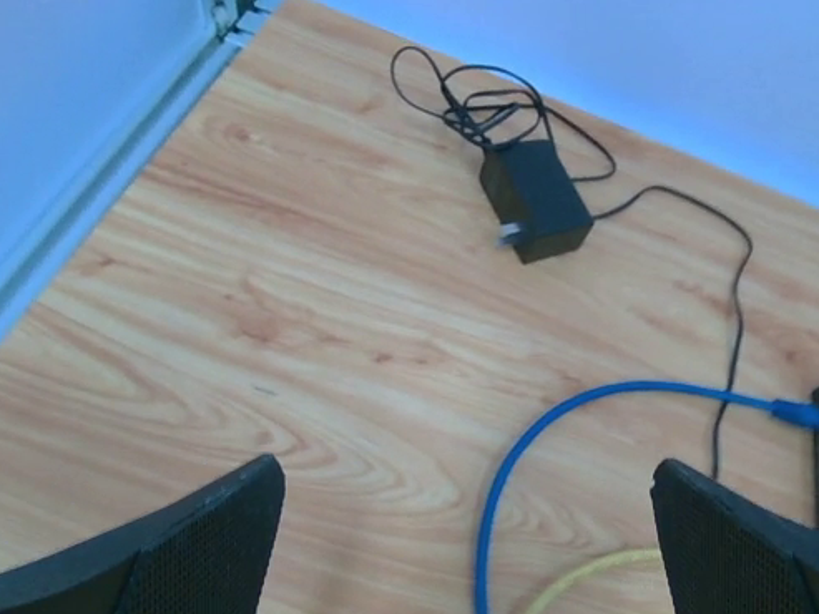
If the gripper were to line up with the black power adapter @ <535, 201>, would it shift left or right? right
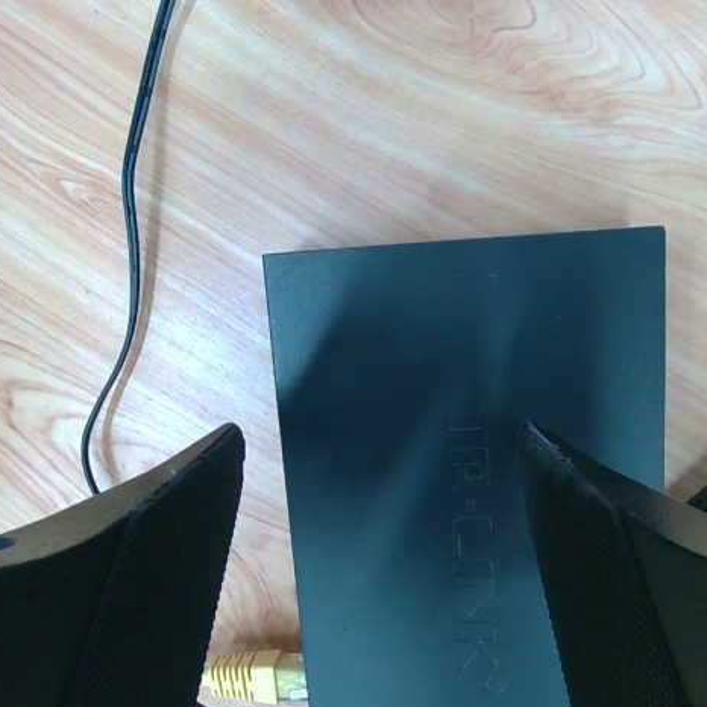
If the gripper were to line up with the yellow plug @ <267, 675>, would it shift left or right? left
